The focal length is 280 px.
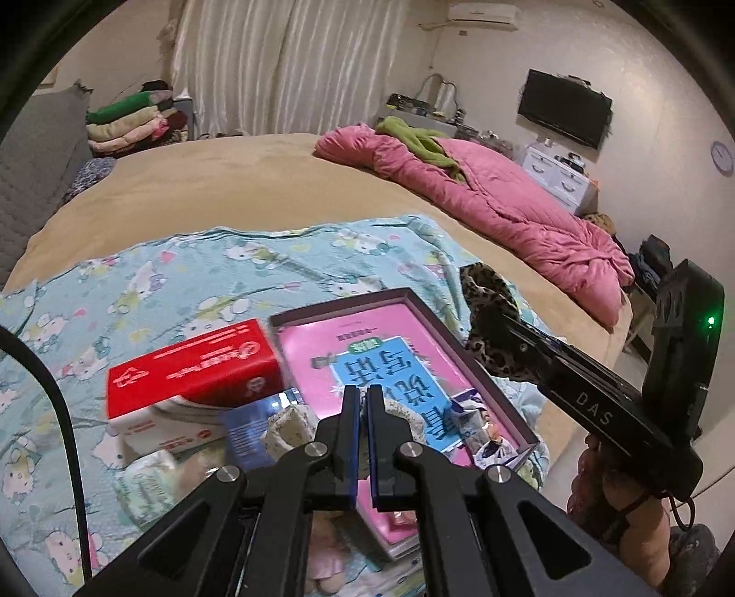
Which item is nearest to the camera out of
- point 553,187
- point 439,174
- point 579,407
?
point 579,407

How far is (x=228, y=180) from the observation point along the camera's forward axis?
0.72 m

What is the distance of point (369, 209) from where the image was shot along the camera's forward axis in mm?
708

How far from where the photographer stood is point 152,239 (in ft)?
1.48

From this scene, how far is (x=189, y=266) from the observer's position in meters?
0.42

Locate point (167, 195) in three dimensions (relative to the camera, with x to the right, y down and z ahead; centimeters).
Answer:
(-56.5, -36.1, 60.4)

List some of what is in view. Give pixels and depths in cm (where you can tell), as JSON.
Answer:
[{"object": "red tissue box", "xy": [193, 366], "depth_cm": 21.1}, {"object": "little rolled cloth", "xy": [289, 426], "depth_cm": 12.9}, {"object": "cartoon-cat sheet", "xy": [207, 274], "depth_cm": 41.9}, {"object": "plush doll", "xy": [326, 564]}, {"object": "pink book", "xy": [368, 362], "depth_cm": 35.3}, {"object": "tan bed", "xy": [230, 183], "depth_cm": 71.2}]

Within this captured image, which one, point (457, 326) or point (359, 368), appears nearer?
point (359, 368)

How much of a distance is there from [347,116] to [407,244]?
2780 millimetres

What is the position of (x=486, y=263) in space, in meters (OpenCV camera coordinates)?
(0.294, -0.140, 0.627)

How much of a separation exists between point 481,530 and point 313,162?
1167 mm

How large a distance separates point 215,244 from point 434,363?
44.5cm

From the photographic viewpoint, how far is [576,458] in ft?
1.00

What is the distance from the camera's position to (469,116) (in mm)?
2134

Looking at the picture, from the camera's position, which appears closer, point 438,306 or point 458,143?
point 438,306

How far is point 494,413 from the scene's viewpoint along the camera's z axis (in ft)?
1.07

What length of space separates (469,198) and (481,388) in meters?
0.65

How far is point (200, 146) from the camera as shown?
3.448ft
